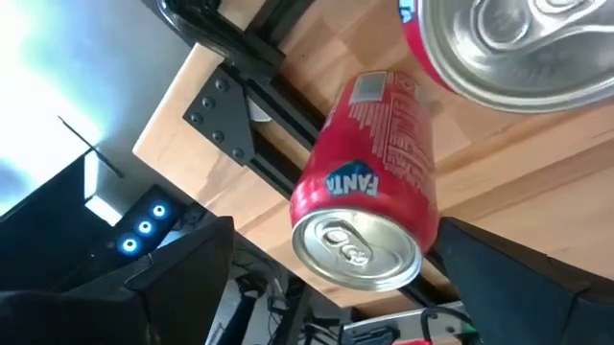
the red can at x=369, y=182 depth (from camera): 11 cm
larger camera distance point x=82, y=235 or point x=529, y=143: Point x=82, y=235
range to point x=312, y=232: 12 cm
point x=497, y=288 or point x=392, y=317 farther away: Point x=392, y=317
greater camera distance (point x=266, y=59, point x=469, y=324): Point x=469, y=324
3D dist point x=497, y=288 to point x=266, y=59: 16 cm
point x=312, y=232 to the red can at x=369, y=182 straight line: 3 cm
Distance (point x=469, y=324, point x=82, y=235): 226 cm
